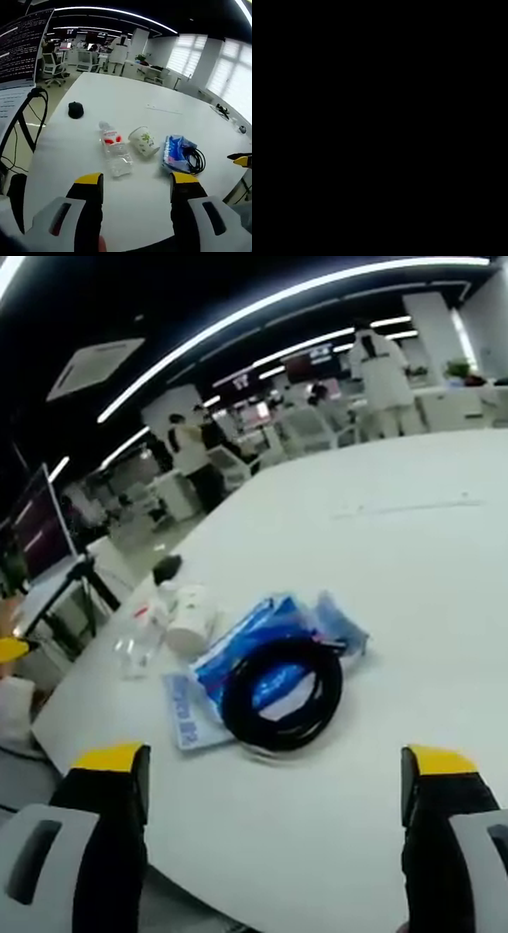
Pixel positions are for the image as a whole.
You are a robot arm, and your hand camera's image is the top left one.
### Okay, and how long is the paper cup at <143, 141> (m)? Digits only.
0.089

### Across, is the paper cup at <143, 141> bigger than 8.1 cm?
No

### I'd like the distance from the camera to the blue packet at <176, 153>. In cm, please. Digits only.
33.9

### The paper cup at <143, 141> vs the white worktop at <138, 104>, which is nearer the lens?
paper cup

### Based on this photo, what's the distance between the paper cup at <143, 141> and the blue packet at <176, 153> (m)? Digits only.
0.122

